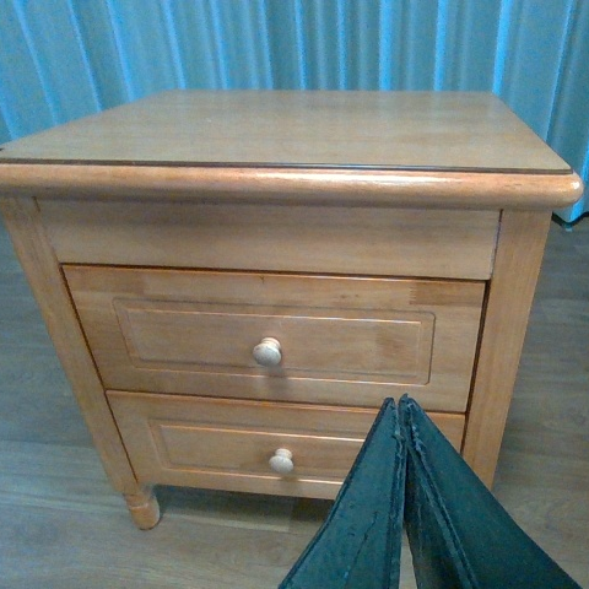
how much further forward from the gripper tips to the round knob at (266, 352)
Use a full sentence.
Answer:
The forward distance from the fingertips along the approach axis to the round knob at (266, 352) is 27.3 centimeters.
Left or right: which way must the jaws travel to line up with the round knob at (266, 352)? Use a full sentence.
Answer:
In the photo, the round knob at (266, 352) is found to the left of the gripper.
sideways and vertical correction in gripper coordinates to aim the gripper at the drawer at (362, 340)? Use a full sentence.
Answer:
The alignment correction needed for the drawer at (362, 340) in gripper coordinates is 0.4 centimeters to the right and 17.8 centimeters down.
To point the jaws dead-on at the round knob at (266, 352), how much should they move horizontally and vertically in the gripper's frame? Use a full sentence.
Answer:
The sideways and vertical offset from the gripper's axis to the round knob at (266, 352) is 8.0 centimeters to the left and 18.5 centimeters down.
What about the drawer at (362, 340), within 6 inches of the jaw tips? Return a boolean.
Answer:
False
